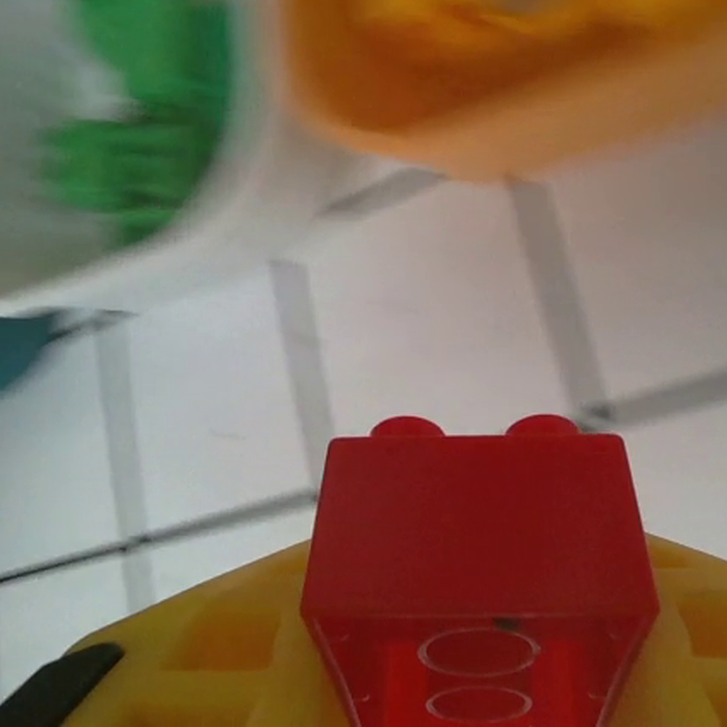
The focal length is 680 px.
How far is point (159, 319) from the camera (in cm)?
28.6
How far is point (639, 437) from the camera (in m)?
0.199
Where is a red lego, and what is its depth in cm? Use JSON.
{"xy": [482, 591], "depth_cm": 6.3}
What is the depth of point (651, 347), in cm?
20.1
